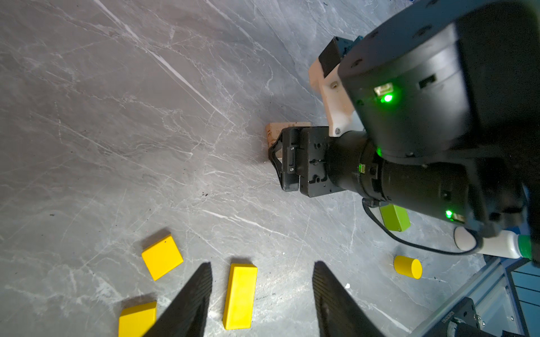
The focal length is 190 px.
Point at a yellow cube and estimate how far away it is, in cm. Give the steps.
Position in the image: (162, 256)
Endpoints: (154, 243), (170, 270)
Size in pixels = √((170 - 154)² + (270 - 243)²) = 31 px
Real size ≈ 3.1 cm
Depth = focal length · real size / size in pixels = 190 · 3.1 / 31 = 19.0 cm
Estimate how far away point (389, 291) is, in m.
0.335
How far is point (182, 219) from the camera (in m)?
0.220
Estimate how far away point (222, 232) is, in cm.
23.6
